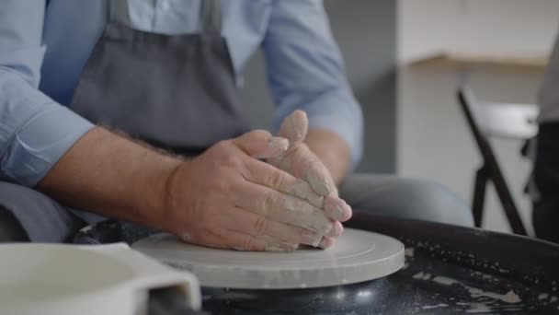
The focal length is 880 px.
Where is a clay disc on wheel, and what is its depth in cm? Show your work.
Location: (283, 265)
Endpoints: (134, 249), (403, 262)
Size in the image = √((403 - 134)² + (262 - 249)²) = 269 px
Actual size ≈ 32.0 cm
Depth = focal length · actual size / size in the image = 880 · 32.0 / 269 = 104.7 cm
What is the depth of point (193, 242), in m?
1.148
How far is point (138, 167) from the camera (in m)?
1.210
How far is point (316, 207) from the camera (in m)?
1.101
